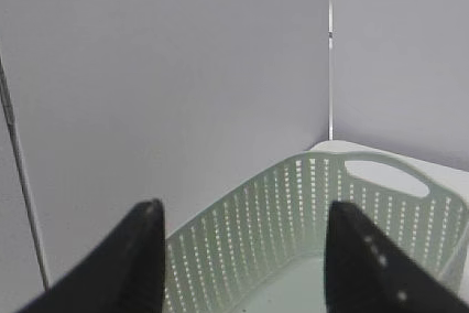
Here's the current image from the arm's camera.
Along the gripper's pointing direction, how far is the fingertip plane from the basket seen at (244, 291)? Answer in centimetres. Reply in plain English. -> The remaining forward travel before the fingers are even with the basket seen at (244, 291) is 28.3 cm.
